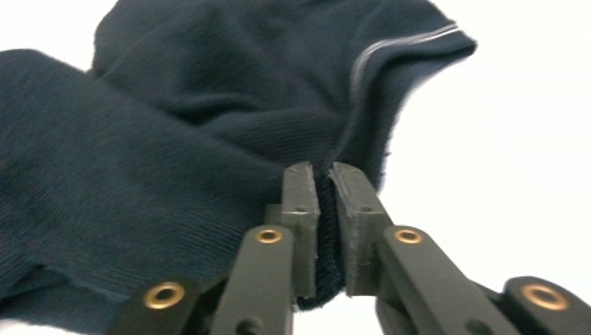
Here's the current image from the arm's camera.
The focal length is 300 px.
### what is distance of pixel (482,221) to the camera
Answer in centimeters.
15.1 cm

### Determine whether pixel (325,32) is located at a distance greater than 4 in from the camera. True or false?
True

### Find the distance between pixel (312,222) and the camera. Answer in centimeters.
8.1 cm

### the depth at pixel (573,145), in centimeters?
17.0 cm

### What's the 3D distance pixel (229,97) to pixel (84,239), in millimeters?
96 mm

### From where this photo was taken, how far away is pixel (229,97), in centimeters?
16.8 cm

